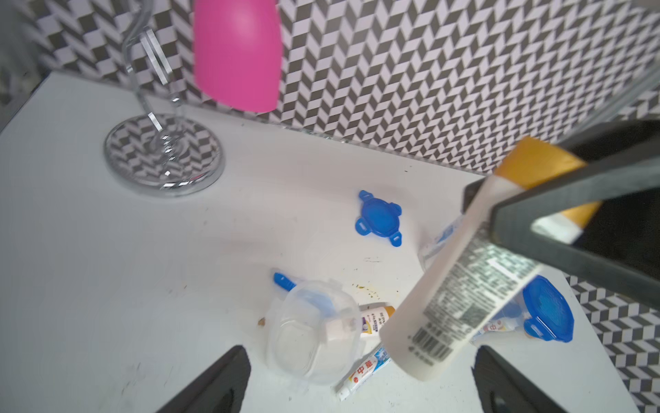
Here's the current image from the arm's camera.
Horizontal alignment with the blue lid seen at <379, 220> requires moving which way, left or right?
right
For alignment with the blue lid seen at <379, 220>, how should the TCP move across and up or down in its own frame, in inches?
2.4 in to the right / 4.9 in down
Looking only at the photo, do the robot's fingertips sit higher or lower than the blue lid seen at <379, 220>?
lower
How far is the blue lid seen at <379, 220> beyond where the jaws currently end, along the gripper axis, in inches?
approximately 14.2 in
